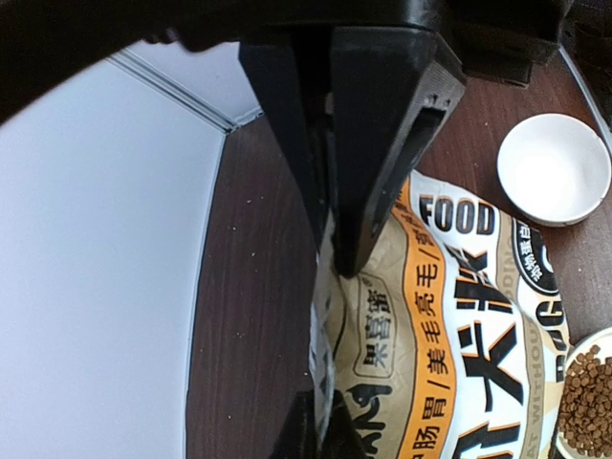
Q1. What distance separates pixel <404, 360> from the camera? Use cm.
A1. 10.5 cm.

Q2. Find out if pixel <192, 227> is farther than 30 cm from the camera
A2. Yes.

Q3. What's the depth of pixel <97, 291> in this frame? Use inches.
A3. 18.9 in.

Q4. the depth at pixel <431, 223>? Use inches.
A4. 6.3 in.

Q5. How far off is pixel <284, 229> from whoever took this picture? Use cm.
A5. 51.6 cm.

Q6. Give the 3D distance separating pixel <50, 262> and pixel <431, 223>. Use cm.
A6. 57.0 cm.

